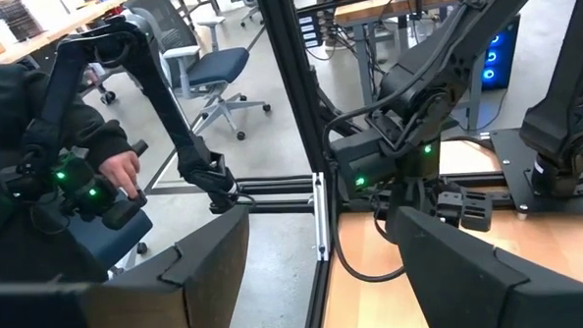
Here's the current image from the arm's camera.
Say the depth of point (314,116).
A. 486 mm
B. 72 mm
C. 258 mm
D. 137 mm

A.

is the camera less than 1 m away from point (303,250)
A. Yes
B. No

B.

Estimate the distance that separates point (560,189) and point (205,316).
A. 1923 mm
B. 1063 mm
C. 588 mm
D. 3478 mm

C.

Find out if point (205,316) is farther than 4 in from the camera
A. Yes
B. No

B.

